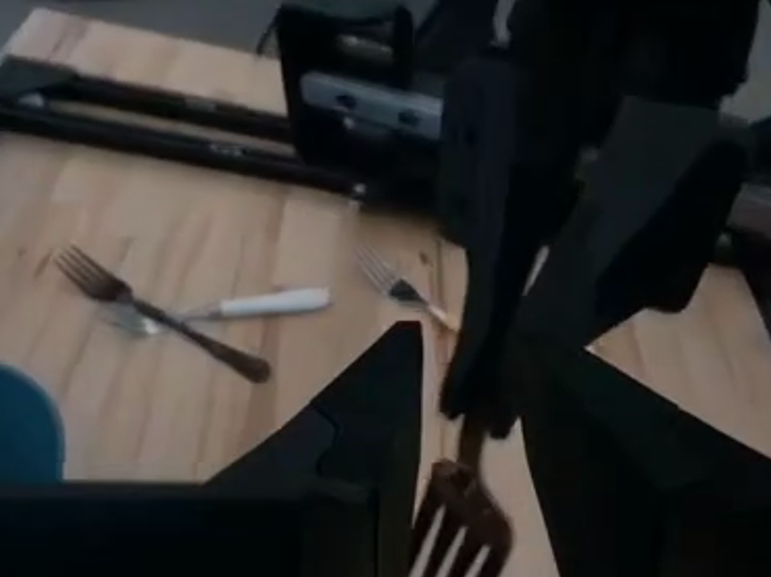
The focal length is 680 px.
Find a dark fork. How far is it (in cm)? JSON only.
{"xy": [96, 282], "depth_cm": 49.4}
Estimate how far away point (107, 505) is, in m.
0.034
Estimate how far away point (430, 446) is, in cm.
47.8
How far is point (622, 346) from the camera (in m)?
0.587
